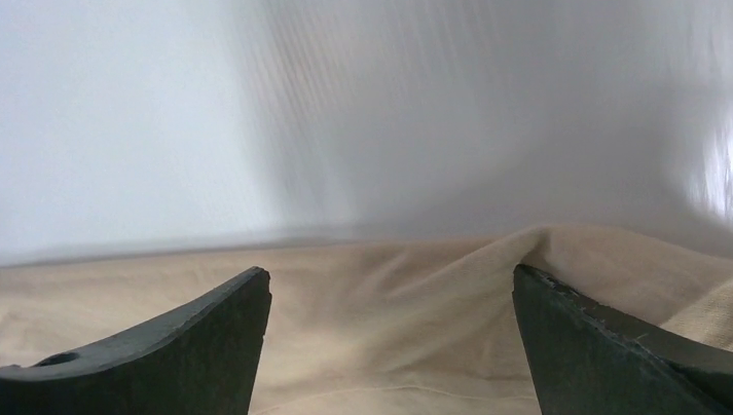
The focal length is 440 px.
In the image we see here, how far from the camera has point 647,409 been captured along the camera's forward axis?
0.068 m

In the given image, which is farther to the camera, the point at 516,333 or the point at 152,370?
the point at 516,333

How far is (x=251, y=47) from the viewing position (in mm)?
174

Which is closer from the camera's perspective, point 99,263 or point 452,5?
point 452,5

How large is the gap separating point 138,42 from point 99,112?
5.4 cm

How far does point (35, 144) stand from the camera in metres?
0.277

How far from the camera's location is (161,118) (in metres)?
0.214

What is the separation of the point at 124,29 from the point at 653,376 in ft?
0.764

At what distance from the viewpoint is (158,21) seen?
0.194m

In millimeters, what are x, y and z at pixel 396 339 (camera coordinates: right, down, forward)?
(12, 52, 173)

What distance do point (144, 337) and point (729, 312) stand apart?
147mm

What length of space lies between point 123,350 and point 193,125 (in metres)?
0.144

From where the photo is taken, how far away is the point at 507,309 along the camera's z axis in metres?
0.150

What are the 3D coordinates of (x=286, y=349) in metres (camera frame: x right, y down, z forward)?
(-0.036, 0.065, 0.202)

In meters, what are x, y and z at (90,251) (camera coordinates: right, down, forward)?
(-0.175, 0.028, 0.290)

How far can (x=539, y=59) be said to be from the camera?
0.125 m

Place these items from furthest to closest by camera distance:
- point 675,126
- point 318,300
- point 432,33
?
point 318,300
point 432,33
point 675,126

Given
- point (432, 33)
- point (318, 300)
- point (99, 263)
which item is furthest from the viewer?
point (99, 263)

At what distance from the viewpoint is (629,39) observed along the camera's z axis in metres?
0.113

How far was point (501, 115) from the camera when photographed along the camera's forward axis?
136mm

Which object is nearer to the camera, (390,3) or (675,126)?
(675,126)

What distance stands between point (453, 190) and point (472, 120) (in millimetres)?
25

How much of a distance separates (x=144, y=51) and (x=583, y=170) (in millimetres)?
189
